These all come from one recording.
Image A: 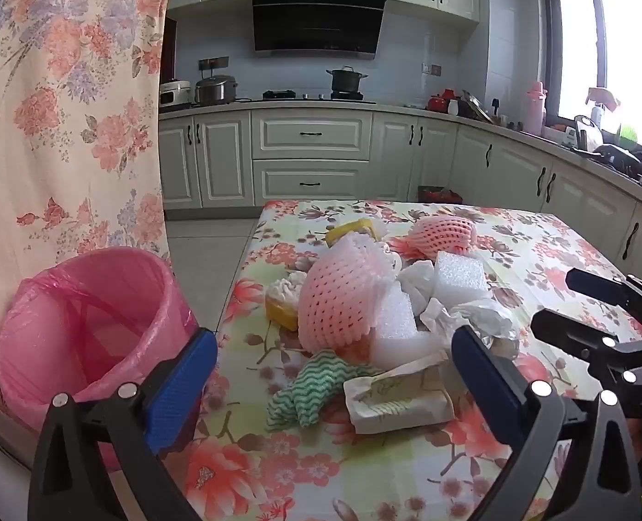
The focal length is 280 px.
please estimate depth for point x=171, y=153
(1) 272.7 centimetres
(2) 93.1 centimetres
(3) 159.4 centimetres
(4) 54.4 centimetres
3
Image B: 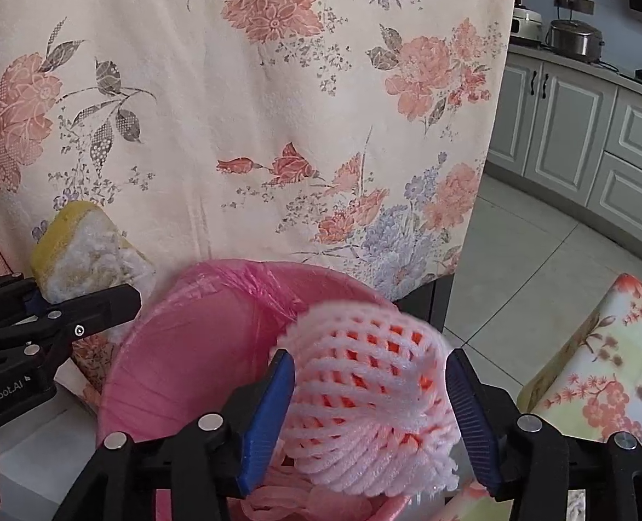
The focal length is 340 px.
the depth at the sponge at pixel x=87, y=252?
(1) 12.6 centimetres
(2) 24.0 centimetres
1
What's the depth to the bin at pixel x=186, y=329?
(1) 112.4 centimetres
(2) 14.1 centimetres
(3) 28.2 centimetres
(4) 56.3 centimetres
3
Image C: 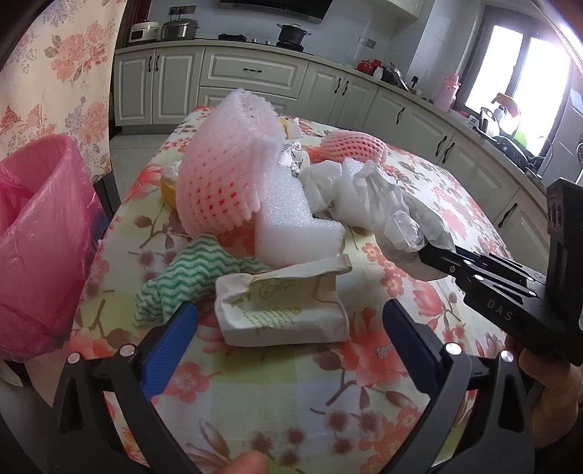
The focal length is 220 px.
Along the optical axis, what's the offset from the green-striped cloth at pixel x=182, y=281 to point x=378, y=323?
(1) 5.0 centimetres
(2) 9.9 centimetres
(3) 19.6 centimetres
1
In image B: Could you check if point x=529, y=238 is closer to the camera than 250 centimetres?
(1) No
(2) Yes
2
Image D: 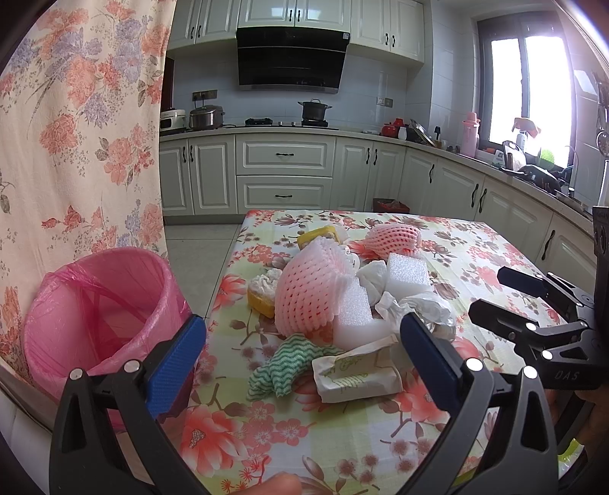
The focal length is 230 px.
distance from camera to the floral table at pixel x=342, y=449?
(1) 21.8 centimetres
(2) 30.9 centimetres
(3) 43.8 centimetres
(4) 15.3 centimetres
4
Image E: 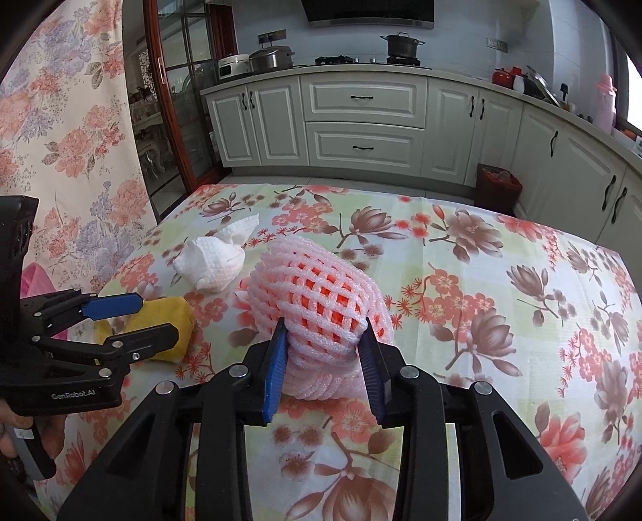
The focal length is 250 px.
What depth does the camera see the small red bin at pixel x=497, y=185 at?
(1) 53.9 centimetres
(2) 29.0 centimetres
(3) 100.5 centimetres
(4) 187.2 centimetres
3
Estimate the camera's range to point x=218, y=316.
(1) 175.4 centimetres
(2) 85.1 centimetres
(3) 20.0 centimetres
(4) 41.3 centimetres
3
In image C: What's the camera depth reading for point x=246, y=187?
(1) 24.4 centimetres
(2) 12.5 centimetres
2
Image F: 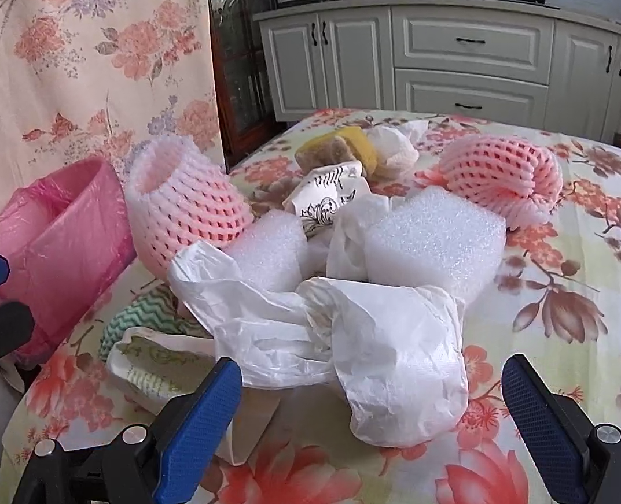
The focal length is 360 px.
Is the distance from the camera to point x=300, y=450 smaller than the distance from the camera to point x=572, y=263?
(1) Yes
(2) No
1
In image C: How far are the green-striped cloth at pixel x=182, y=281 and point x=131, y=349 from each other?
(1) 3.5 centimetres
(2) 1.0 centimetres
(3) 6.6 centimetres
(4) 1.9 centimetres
3
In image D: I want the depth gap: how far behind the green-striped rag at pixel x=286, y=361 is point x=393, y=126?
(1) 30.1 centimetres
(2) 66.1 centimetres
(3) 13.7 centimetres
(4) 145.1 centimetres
4
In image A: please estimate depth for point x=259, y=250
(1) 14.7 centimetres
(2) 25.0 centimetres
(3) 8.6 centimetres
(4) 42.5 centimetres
4
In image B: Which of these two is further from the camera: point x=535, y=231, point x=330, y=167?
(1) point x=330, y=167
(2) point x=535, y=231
2
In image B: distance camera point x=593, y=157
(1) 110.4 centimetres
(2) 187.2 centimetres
1
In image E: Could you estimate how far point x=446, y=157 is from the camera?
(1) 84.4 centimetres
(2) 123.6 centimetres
2
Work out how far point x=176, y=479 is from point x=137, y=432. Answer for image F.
1.5 centimetres
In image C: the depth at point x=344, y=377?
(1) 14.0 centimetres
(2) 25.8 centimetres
1
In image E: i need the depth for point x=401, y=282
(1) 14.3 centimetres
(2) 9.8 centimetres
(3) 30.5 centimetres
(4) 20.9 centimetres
4
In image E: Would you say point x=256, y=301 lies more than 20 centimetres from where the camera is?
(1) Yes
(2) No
2
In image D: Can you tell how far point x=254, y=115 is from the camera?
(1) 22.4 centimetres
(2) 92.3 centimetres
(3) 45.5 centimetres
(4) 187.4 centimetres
4
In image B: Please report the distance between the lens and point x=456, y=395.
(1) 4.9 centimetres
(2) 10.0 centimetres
2
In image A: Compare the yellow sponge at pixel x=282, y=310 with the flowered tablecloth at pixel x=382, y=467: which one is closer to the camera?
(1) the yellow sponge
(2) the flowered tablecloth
2
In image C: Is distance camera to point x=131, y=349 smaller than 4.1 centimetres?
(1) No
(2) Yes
1
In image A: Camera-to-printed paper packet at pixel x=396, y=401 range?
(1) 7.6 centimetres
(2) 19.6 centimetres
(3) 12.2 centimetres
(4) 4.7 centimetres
2
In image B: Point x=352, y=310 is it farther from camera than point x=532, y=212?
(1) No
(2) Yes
1
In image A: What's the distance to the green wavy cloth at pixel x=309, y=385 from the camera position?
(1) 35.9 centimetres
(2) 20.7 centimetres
2
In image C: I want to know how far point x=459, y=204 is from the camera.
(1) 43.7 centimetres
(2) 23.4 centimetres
1
